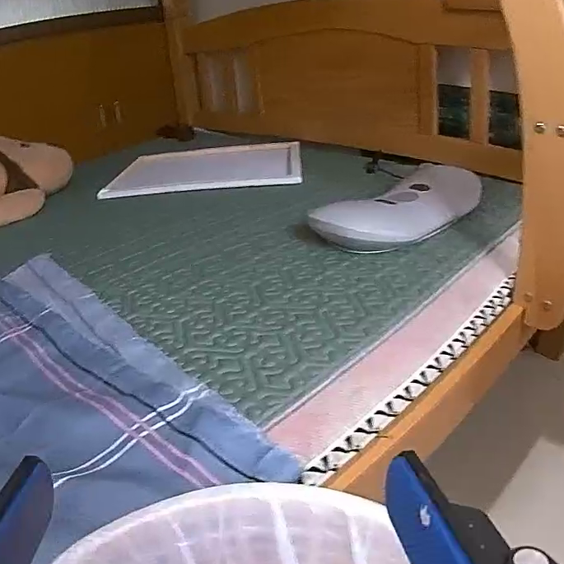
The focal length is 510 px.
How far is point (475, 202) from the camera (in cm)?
84.1
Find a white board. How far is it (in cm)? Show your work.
Location: (264, 162)
Edge pixels: (117, 176), (300, 161)
Size in pixels = sqrt((300 - 117)^2 + (176 - 161)^2) = 184 px
True size ≈ 49.2 cm
Depth = focal length * true size / size in pixels = 510 * 49.2 / 184 = 136.4 cm
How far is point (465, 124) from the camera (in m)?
1.039
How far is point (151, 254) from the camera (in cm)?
84.9
